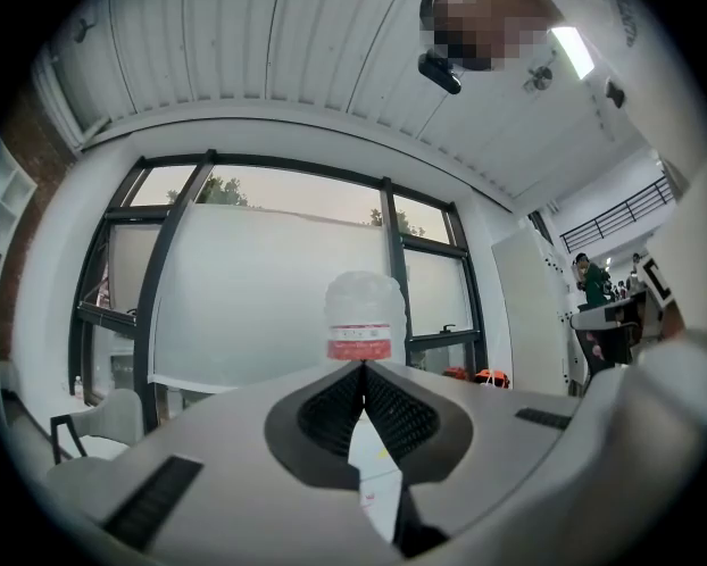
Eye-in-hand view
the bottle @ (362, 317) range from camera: 0.477 m
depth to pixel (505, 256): 1.199 m
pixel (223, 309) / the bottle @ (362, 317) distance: 0.922 m
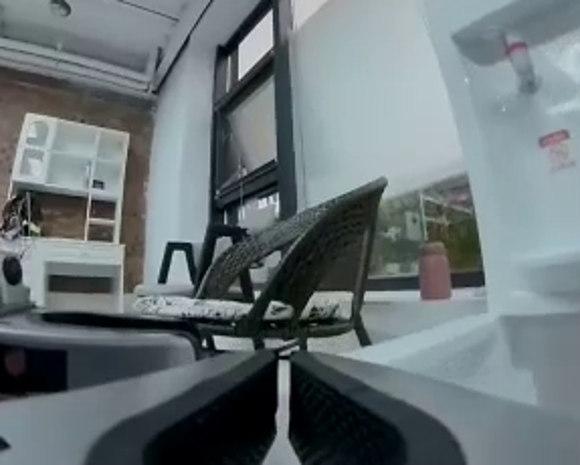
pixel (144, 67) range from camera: 3.086 m
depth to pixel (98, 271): 2.298 m
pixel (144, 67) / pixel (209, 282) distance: 3.401 m
